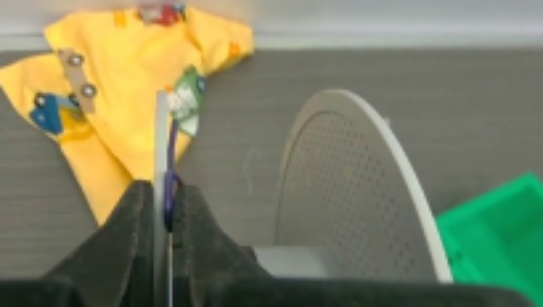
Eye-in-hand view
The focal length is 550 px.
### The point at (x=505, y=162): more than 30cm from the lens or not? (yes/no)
yes

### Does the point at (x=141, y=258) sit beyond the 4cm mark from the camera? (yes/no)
yes

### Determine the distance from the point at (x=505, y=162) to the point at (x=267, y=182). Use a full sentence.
Taking depth into account, the point at (x=505, y=162) and the point at (x=267, y=182) are 26.4cm apart.

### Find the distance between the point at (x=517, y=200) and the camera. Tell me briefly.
The point at (x=517, y=200) appears at a camera distance of 54.1cm.

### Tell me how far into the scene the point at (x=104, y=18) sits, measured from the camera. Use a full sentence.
The point at (x=104, y=18) has a depth from the camera of 59.4cm.

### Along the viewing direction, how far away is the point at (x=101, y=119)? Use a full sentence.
The estimated depth of the point at (x=101, y=119) from the camera is 54.4cm.

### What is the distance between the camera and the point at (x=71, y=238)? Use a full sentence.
Seen from the camera, the point at (x=71, y=238) lies at a depth of 49.4cm.

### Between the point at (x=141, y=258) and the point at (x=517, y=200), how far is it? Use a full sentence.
In the real scene, the point at (x=517, y=200) and the point at (x=141, y=258) are separated by 51.0cm, point to point.

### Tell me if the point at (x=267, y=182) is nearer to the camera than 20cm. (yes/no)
no

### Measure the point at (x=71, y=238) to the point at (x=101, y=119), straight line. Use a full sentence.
Going straight from the point at (x=71, y=238) to the point at (x=101, y=119) covers 12.7cm.

